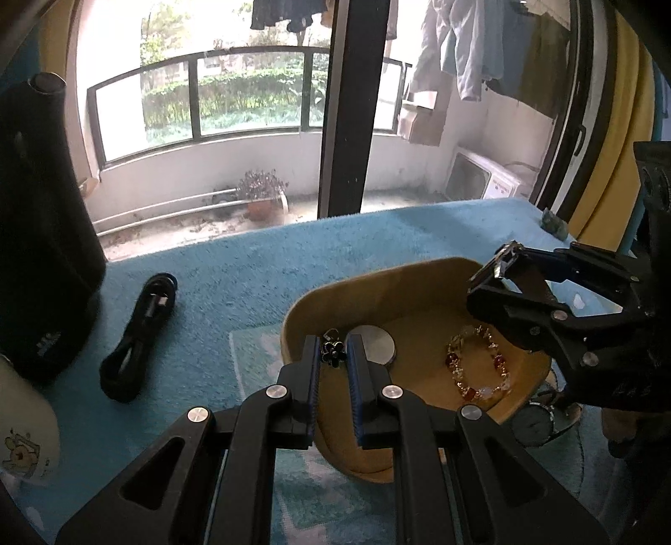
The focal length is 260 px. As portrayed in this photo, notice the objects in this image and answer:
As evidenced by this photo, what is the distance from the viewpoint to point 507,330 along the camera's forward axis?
9.8 centimetres

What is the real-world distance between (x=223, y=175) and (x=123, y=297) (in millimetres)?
1524

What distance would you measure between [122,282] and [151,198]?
1587 mm

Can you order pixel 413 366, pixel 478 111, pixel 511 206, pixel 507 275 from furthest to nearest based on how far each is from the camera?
pixel 478 111 → pixel 511 206 → pixel 413 366 → pixel 507 275

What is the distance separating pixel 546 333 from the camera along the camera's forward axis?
3.07 inches

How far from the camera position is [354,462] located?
116mm

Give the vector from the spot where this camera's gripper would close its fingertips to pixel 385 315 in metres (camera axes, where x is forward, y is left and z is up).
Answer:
(0.052, -0.039, 0.006)

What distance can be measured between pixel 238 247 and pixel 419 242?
19.7cm

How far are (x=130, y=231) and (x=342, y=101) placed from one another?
1.746m

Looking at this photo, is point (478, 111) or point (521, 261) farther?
point (478, 111)

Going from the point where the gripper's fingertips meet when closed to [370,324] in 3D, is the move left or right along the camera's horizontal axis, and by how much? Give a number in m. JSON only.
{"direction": "right", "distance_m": 0.028}

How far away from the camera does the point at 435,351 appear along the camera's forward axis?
0.559ft

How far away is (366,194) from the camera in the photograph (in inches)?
75.70

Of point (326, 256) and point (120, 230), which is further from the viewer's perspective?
point (120, 230)

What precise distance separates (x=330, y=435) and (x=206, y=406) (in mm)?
80

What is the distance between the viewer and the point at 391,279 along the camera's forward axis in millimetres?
165

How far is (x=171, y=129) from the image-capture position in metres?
1.200

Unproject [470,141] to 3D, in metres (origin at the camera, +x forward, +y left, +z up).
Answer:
(1.800, -1.212, 1.167)

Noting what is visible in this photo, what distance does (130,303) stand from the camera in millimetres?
183

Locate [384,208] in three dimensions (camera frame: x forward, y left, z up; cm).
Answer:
(181.2, -38.1, 48.4)

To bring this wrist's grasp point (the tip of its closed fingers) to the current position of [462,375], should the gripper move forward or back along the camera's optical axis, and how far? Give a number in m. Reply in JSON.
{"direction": "forward", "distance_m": 0.021}

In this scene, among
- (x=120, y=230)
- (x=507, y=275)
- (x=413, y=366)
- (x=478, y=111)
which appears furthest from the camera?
(x=478, y=111)

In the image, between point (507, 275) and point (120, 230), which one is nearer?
point (507, 275)

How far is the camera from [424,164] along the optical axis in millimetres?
1913

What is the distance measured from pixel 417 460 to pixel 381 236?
253 mm

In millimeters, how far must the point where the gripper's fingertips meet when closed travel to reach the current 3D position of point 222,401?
84

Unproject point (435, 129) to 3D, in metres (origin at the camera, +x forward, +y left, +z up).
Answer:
(1.659, -0.798, 1.122)
